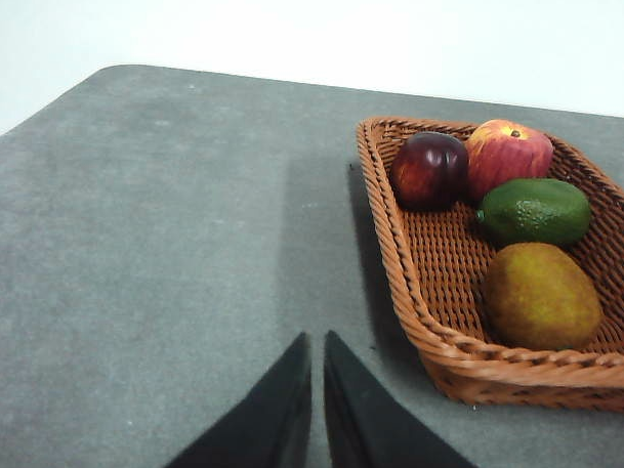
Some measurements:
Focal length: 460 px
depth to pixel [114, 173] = 16.5 in
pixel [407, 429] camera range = 3.0 in
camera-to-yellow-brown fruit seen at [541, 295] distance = 9.9 in
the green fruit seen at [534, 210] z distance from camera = 13.1 in
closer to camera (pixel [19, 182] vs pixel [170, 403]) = Pixel [170, 403]
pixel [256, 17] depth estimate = 25.7 in
